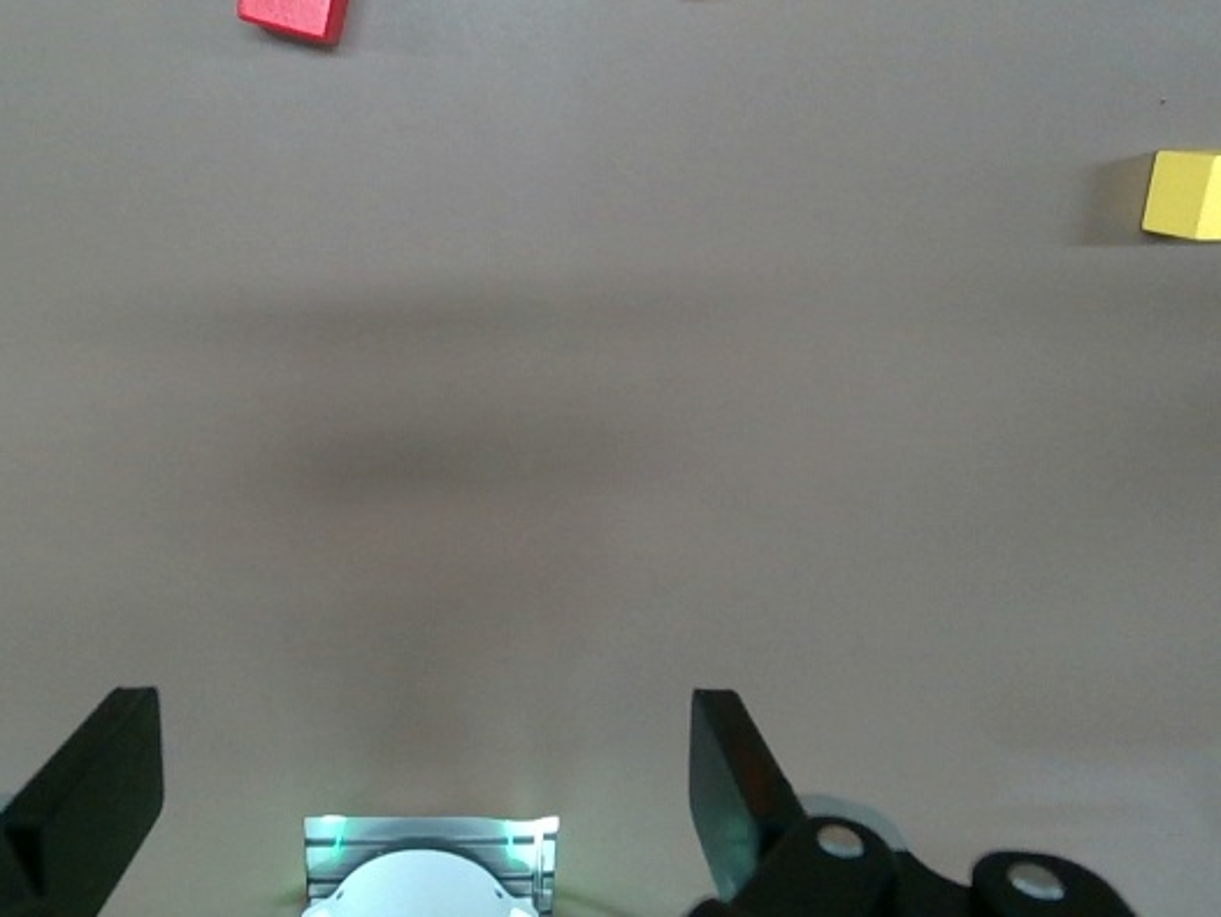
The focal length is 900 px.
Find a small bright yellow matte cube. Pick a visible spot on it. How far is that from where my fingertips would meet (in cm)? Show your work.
Where the fingertips would meet: at (429, 709), depth: about 16.4 cm
Small bright yellow matte cube: at (1182, 207), depth: about 54.4 cm
Ahead = object depth - fingertip depth = 54.4 - 16.4 = 38.0 cm
Right of the fingertips: about 43.6 cm
Down from the fingertips: about -16.1 cm
Straight-line distance = sqrt(ahead^2 + right^2 + down^2) = sqrt(38.0^2 + 43.6^2 + (-16.1)^2) = 60.0 cm
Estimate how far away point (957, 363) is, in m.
0.596
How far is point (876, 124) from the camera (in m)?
0.550
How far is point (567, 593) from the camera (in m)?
0.638
